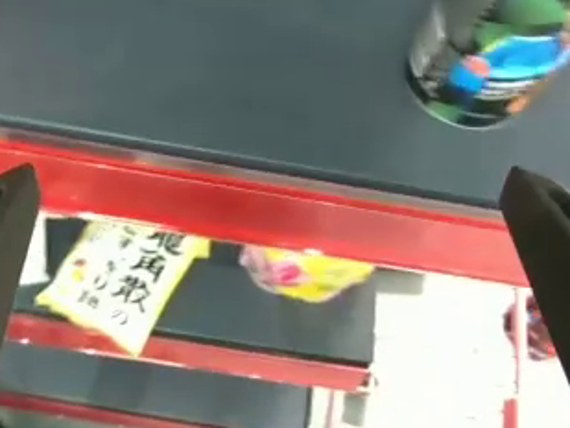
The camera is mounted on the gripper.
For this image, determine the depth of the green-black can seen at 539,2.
Approximately 241 mm.
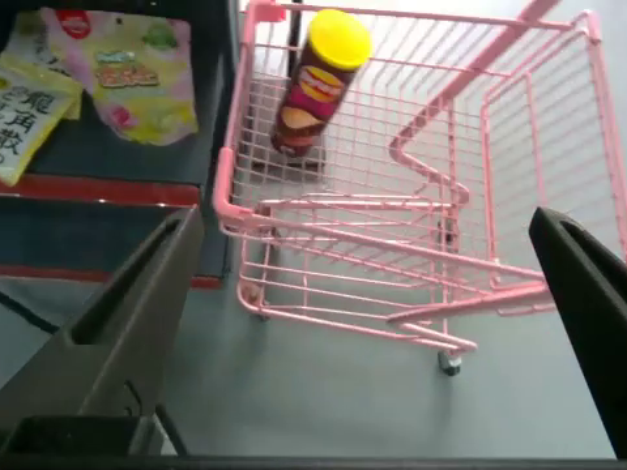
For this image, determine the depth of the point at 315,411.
Approximately 1079 mm.
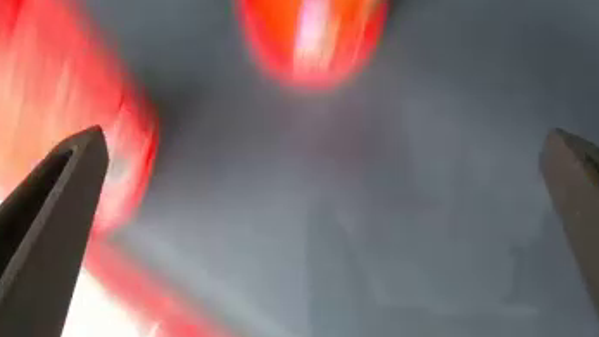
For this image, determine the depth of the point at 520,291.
Approximately 218 mm.
